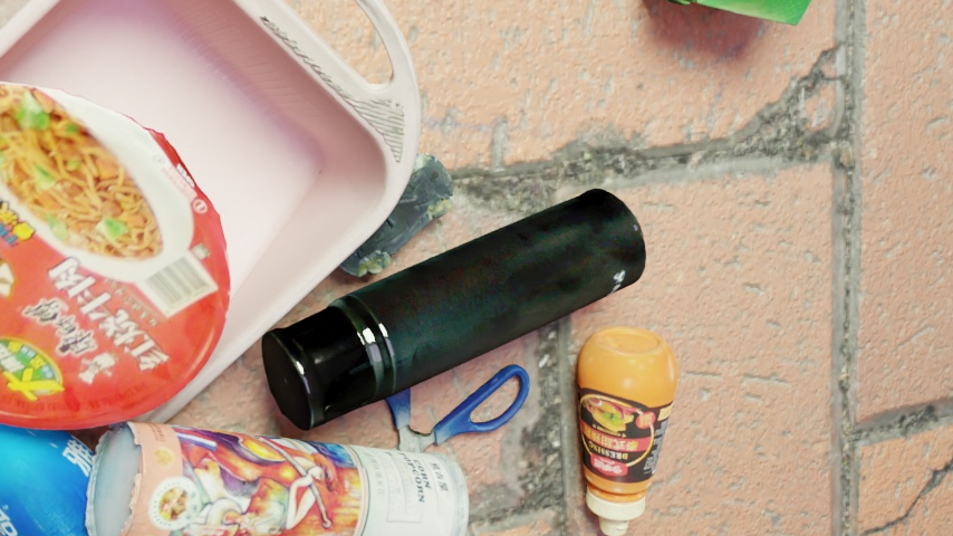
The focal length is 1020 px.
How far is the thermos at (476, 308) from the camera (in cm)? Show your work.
Opposite edges: (270, 393), (640, 226)
True span parallel to the image plane ≈ 24.9 cm
Span in pixels = sqrt((640 - 270)^2 + (393 - 226)^2) = 406 px
Distance from the camera = focal length * true span / span in pixels = 1020 * 24.9 / 406 = 62.6 cm
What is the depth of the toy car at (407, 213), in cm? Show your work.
Opposite edges: (441, 161), (358, 277)
True span parallel to the image plane ≈ 8.8 cm
Span in pixels = sqrt((441 - 358)^2 + (277 - 161)^2) = 143 px
Distance from the camera = focal length * true span / span in pixels = 1020 * 8.8 / 143 = 62.8 cm
